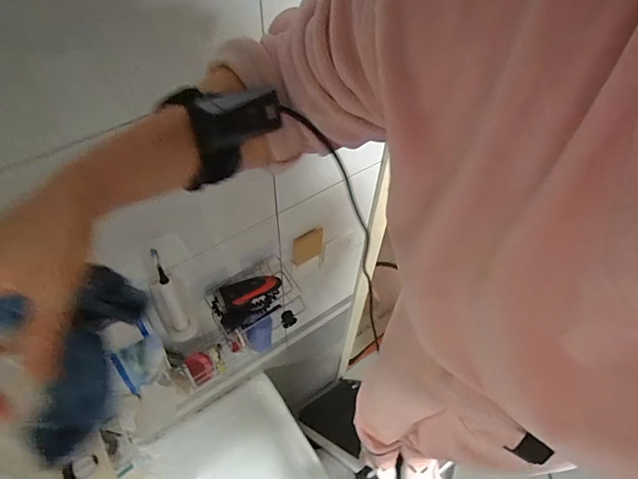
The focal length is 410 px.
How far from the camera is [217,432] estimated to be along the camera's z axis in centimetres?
127.2

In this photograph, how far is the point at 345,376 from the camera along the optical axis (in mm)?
2053

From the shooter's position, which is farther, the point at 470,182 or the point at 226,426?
the point at 226,426

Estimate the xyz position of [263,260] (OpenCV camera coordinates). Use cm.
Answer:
(-11.9, 4.5, 87.9)

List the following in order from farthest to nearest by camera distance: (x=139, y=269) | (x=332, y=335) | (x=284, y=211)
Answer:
(x=332, y=335) → (x=284, y=211) → (x=139, y=269)

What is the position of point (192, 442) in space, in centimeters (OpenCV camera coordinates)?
(-38.3, 61.4, 122.6)

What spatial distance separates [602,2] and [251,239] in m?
0.69

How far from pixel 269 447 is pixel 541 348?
1.28 metres

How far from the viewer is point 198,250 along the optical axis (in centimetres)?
73.6

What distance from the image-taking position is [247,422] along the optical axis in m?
1.32

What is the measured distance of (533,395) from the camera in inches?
10.84

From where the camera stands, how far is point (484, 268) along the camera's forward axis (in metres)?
0.26

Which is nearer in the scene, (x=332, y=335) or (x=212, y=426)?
(x=212, y=426)

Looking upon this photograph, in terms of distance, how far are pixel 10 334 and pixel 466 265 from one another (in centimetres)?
28.0

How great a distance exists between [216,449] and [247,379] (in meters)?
0.23

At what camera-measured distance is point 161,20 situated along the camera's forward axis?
0.44m

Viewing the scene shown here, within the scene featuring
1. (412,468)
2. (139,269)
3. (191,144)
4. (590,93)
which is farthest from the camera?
(412,468)

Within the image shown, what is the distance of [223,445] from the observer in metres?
1.27

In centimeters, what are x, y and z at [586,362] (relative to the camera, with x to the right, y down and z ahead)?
(14.9, 6.8, 23.3)

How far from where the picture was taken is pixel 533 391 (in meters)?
0.27

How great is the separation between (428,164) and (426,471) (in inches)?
44.33

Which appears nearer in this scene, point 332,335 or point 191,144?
point 191,144

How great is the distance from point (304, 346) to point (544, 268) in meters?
1.29
